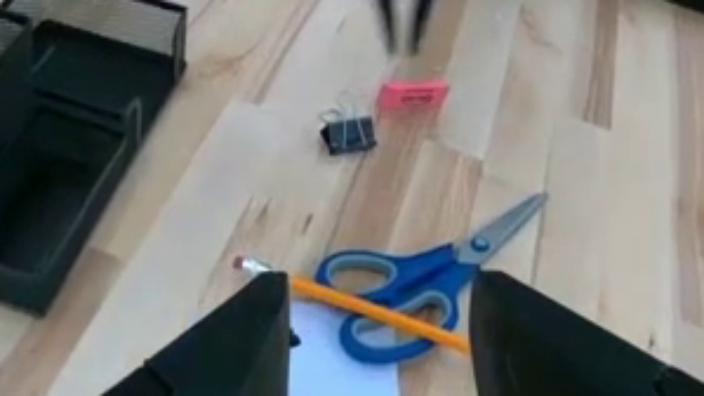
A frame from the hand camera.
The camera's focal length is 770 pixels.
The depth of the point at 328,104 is 53.1 cm.
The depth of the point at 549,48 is 64.0 cm.
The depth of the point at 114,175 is 41.6 cm.
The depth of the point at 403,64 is 58.0 cm.
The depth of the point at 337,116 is 52.7 cm.
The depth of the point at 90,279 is 40.1 cm.
